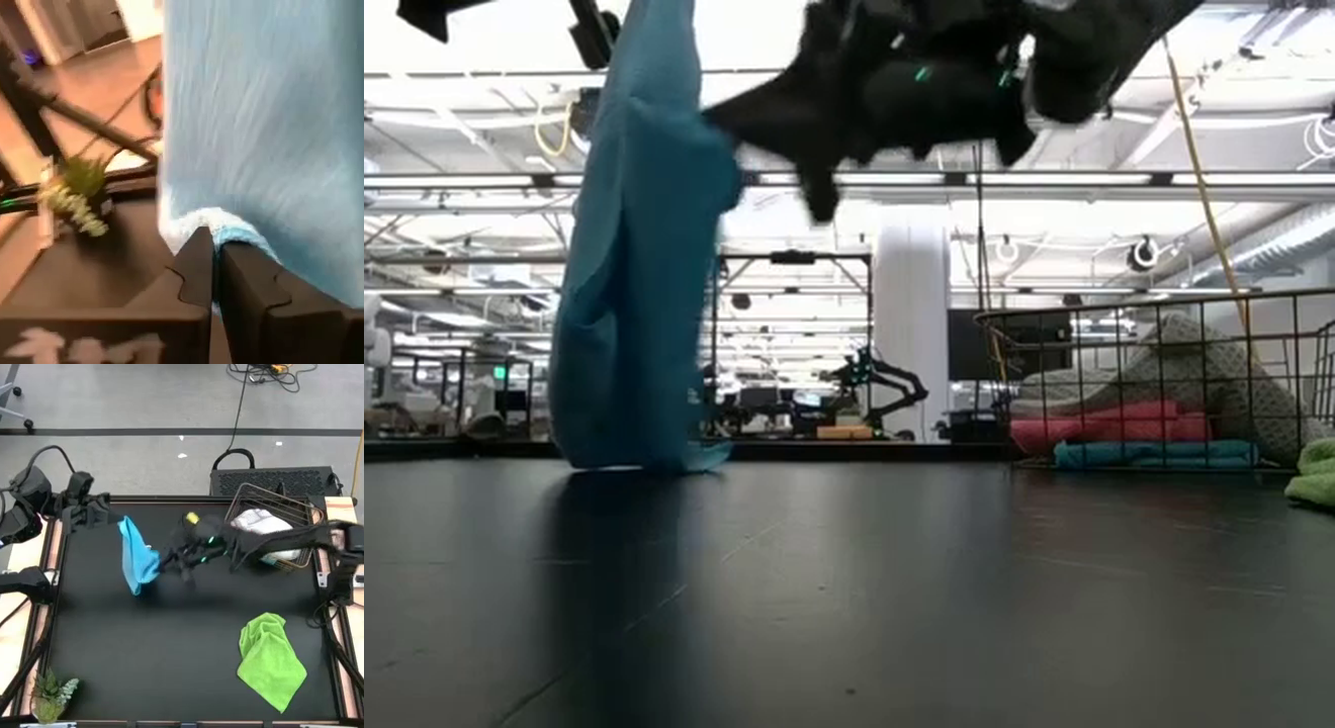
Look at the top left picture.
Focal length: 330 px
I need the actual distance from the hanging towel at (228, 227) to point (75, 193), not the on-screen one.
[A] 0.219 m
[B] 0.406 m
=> B
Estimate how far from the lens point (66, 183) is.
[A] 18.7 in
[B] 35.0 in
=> A
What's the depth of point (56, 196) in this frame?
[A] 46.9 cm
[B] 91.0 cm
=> A
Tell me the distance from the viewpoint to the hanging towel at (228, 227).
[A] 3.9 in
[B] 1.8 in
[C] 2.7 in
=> A
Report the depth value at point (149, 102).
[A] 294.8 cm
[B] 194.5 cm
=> A
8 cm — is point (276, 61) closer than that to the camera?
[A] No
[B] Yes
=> A
